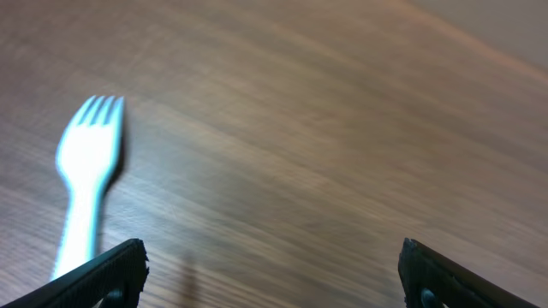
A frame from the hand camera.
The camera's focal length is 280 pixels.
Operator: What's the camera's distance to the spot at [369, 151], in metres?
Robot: Around 0.177 metres
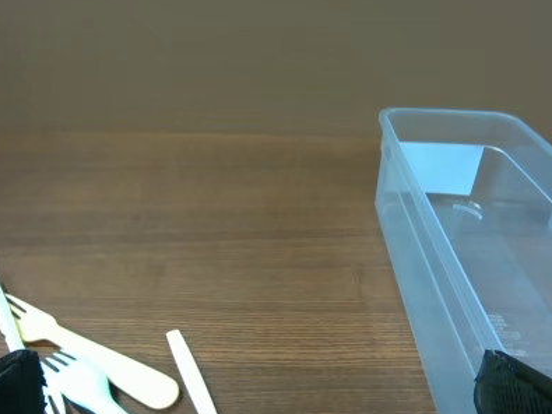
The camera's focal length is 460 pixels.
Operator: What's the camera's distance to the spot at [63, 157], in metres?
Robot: Around 0.545 metres
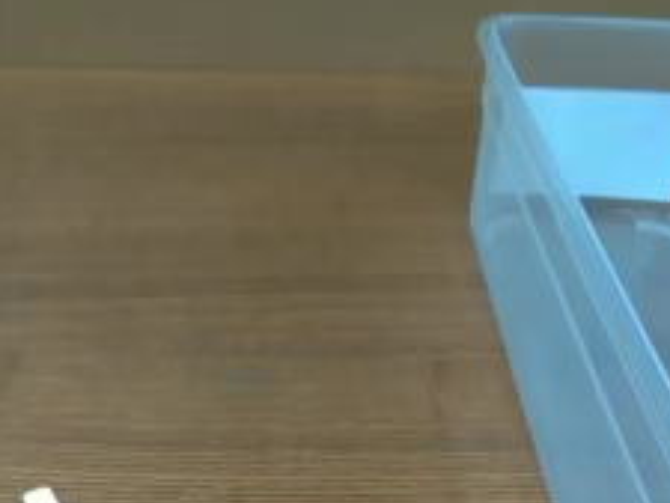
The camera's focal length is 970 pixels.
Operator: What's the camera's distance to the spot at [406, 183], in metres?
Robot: Around 0.508 metres
